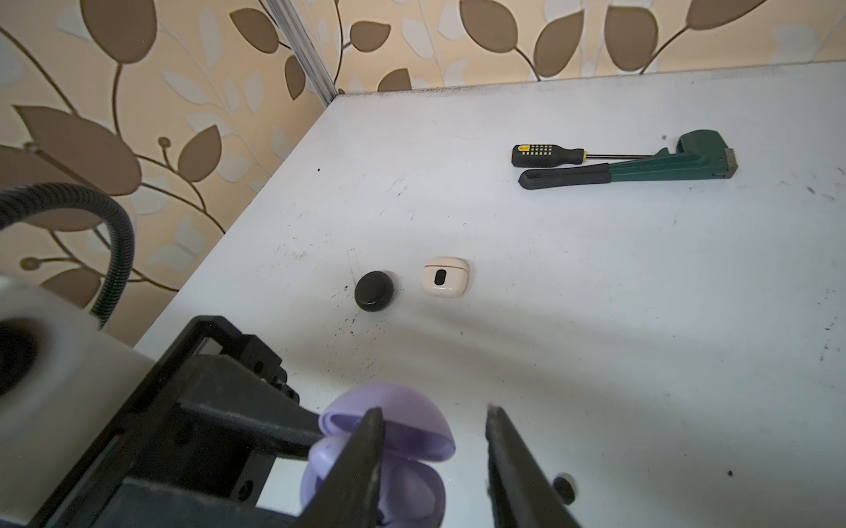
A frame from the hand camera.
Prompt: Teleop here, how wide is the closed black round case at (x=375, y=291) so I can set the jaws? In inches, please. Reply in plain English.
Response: About 1.9 inches.

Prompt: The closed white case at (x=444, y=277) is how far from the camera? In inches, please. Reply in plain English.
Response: About 13.2 inches from the camera.

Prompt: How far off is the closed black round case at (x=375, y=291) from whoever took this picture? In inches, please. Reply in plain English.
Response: It's about 14.1 inches away.

